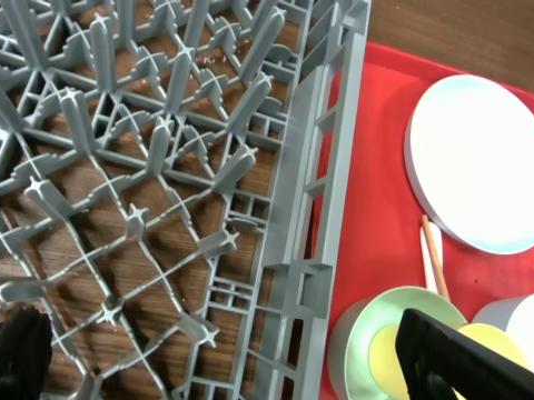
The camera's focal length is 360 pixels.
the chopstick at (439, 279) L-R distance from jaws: 7.7 inches right
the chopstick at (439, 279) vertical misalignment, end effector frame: 5.3 inches down
